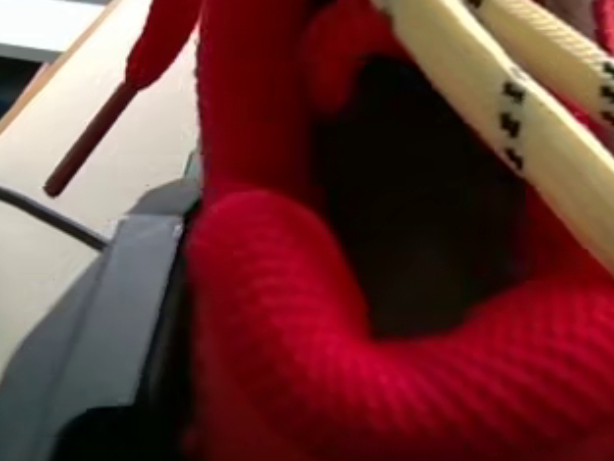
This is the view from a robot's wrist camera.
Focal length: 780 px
how far is it pixel column 248, row 177 to pixel column 53, row 312
Options: 21 millimetres | 38 millimetres | 124 millimetres | 69 millimetres
21 millimetres
I'm wondering how far pixel column 361, row 69 is from pixel column 193, row 348.
Options: 13 millimetres | 29 millimetres
29 millimetres
What's the z-distance of pixel column 361, row 69 from the camera?
Options: 9 millimetres | 70 millimetres | 18 millimetres | 35 millimetres
70 millimetres
Pixel column 183, row 234 from pixel column 289, row 244, distance?
Options: 20 millimetres | 38 millimetres | 73 millimetres
20 millimetres
Tell me the distance from the viewpoint to pixel column 193, row 348.
Options: 30 millimetres | 105 millimetres | 45 millimetres | 69 millimetres
69 millimetres
Compute the depth of pixel column 248, row 177 in camera coordinates.
Options: 139 millimetres | 35 millimetres | 278 millimetres | 70 millimetres
70 millimetres
What is the depth value of pixel column 275, row 6?
Options: 37 millimetres | 20 millimetres | 11 millimetres | 69 millimetres
69 millimetres
depth of pixel column 183, row 234
Options: 166 millimetres | 80 millimetres
80 millimetres
